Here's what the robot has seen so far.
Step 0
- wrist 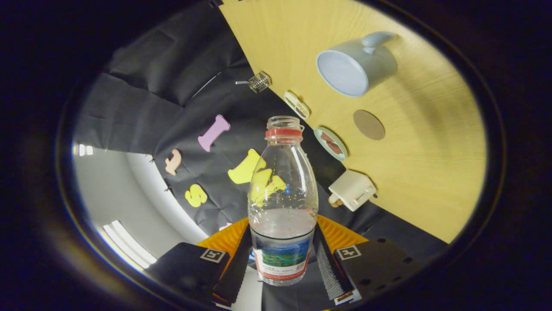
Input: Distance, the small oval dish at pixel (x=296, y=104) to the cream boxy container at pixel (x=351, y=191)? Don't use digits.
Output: forty-eight centimetres
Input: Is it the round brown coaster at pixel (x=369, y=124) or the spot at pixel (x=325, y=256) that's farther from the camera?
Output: the round brown coaster at pixel (x=369, y=124)
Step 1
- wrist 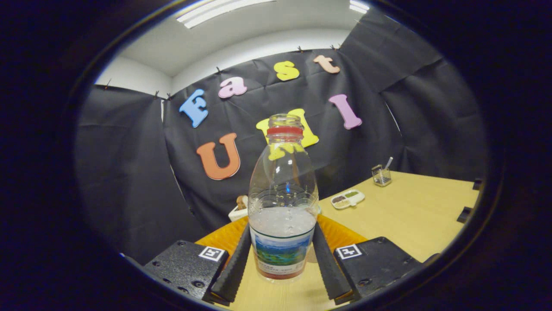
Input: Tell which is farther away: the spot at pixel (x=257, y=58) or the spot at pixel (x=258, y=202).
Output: the spot at pixel (x=257, y=58)
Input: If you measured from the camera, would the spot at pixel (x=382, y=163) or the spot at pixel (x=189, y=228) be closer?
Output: the spot at pixel (x=189, y=228)
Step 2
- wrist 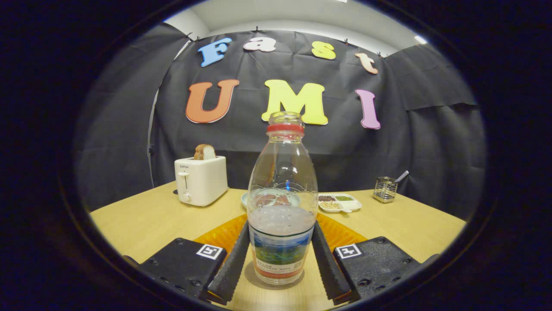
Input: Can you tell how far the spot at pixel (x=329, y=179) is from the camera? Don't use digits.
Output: sixty-nine centimetres
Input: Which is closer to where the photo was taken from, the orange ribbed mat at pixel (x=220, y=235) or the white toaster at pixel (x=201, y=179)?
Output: the orange ribbed mat
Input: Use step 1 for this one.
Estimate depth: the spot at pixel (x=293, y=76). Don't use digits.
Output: ninety-two centimetres
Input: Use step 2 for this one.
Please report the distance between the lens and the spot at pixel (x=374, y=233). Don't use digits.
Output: twenty-four centimetres
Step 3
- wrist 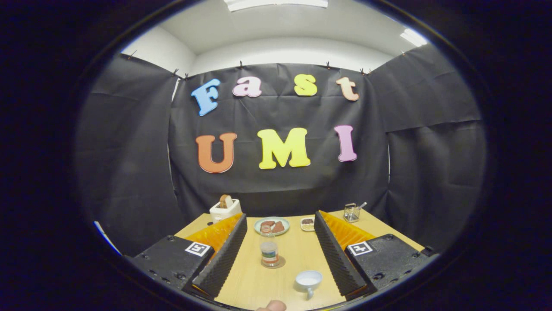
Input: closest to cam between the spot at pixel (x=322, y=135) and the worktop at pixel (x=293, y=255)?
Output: the worktop at pixel (x=293, y=255)
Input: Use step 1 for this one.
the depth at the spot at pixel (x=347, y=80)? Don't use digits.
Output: eighty-nine centimetres
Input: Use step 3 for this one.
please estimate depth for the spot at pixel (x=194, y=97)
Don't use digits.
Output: ninety-three centimetres
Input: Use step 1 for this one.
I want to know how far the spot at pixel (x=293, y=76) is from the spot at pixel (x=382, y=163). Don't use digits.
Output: one hundred two centimetres
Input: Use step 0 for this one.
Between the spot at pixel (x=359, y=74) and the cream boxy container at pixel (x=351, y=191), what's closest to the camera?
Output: the spot at pixel (x=359, y=74)
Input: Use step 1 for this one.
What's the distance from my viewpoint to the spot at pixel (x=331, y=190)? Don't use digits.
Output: eighty-four centimetres
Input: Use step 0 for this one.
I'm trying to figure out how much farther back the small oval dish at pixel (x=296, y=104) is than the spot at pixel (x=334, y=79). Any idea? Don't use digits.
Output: forty-three centimetres
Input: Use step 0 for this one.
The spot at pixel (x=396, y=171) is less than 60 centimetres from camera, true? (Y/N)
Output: Y
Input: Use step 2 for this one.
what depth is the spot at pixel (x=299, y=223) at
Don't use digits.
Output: nine centimetres
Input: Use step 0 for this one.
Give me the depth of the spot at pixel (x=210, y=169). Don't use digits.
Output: ninety-nine centimetres
